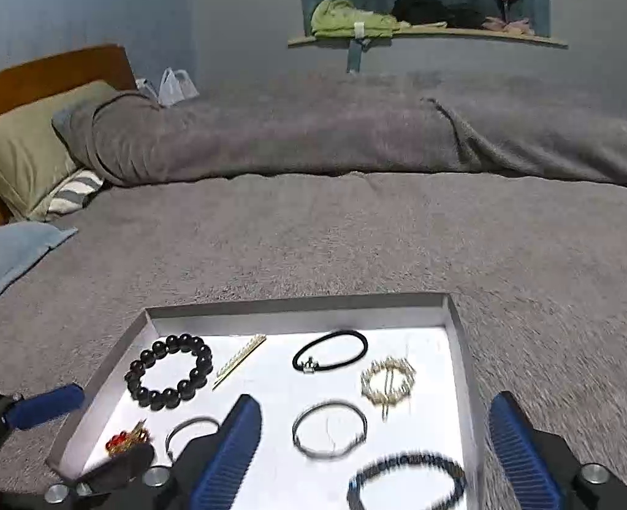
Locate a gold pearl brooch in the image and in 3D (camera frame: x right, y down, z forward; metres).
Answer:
(389, 382), at (0.054, 0.091, 0.258)

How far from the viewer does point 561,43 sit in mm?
1603

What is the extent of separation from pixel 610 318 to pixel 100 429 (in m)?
0.466

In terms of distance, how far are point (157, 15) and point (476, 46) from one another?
1851mm

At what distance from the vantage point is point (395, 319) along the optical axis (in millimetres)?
305

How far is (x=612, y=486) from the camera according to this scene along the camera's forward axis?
51 millimetres

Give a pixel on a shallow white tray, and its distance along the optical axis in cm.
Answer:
[466, 369], 22.5 cm

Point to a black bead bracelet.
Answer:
[170, 372]

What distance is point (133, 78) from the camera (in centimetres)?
156.3

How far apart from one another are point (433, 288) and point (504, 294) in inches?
2.76

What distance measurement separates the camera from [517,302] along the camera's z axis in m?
0.308

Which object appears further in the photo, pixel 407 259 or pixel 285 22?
pixel 285 22

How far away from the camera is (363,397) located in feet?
0.829

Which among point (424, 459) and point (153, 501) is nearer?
point (153, 501)

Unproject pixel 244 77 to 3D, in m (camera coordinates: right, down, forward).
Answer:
(-0.473, -1.140, 2.220)

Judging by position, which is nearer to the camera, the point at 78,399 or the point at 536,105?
the point at 78,399

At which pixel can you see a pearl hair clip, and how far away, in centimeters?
(239, 359), 31.2 centimeters

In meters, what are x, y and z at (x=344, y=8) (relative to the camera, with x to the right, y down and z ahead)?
(0.128, -1.551, 2.003)

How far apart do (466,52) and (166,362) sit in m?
2.212

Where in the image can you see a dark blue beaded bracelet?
(407, 490)

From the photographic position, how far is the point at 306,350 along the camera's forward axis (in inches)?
12.17

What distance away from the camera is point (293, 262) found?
0.451 metres

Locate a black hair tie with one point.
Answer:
[329,358]
